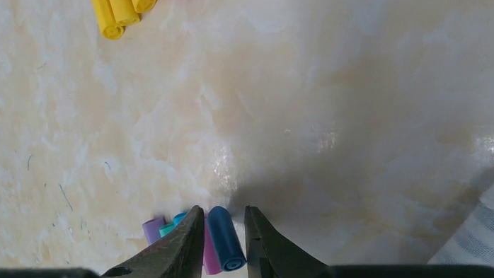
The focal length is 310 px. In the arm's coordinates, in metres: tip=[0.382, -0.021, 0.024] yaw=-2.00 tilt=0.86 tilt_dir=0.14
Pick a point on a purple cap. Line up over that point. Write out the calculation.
Purple cap: pixel (152, 226)
Going straight down, the gripper lands at: (231, 209)
Error right in the picture ~ -0.054 m
Error up in the picture ~ -0.019 m
Picture right, in the arm's axes = (cos(yaw), sin(yaw)) = (cos(-2.00), sin(-2.00)) = (-0.416, -0.909)
Picture up, in the arm's axes = (-sin(yaw), cos(yaw)) = (0.909, -0.416)
Move = error right * picture right + error up * picture up = -0.054 * (-0.416, -0.909) + (-0.019) * (0.909, -0.416) = (0.005, 0.057) m
Target = tip + move = (0.382, -0.021) + (0.005, 0.057) = (0.387, 0.036) m
Length of the move = sqrt(0.005**2 + 0.057**2) = 0.057 m
Lined up before the move (within 0.02 m)? 0.057 >= 0.02, so no
